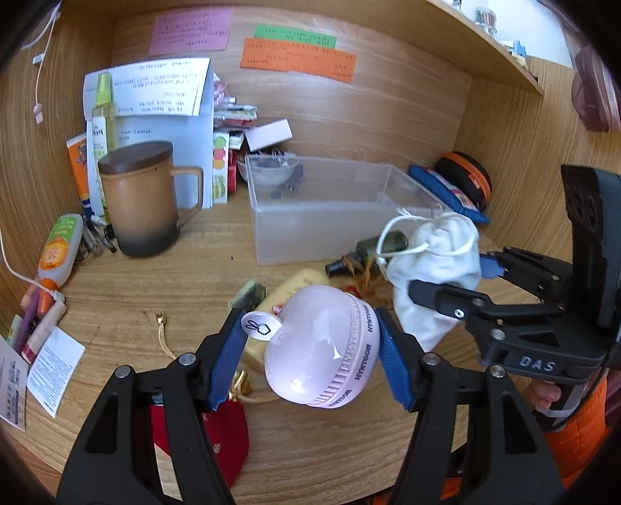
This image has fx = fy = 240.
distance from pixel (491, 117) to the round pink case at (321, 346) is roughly five hundred ninety-three millimetres
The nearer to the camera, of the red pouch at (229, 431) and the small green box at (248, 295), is the red pouch.
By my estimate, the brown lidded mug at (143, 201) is one hundred eighty-seven millimetres from the camera.
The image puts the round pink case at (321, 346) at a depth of eighty-five millimetres.
